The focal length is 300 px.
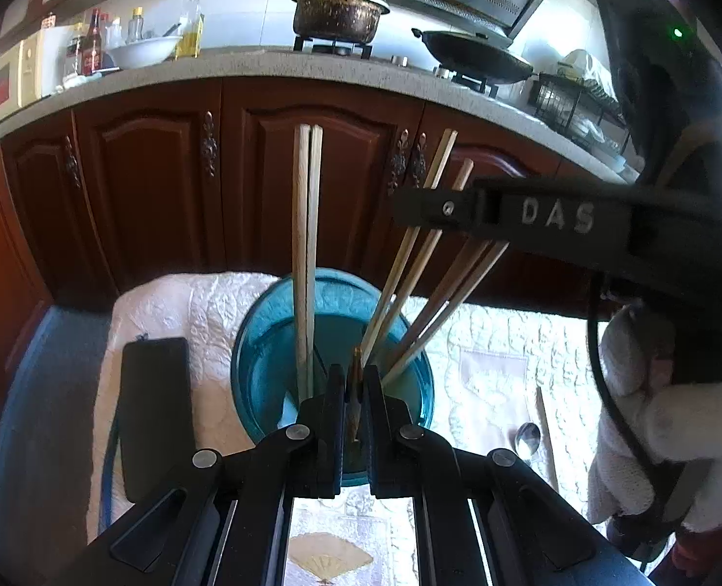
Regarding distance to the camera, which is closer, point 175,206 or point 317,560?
point 317,560

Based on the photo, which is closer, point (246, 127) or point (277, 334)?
point (277, 334)

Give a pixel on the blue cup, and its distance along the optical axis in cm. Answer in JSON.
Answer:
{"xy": [257, 369], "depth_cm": 16.4}

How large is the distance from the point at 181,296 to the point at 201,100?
0.437 m

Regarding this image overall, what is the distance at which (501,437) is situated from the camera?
276mm

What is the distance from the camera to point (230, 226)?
65.8 cm

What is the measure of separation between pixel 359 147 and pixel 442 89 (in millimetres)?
213

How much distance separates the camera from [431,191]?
0.125m

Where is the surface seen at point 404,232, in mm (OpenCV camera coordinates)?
(106, -149, 720)

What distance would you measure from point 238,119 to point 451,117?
0.431 m

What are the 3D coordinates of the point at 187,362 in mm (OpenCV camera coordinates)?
(-164, 65, 245)

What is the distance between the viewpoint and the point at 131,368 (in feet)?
0.726

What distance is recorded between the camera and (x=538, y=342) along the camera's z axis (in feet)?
1.117

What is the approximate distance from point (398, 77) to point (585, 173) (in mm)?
583

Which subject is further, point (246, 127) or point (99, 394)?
point (246, 127)

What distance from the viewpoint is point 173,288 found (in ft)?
0.902

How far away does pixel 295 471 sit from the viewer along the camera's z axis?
0.068m

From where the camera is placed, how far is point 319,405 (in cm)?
9.8
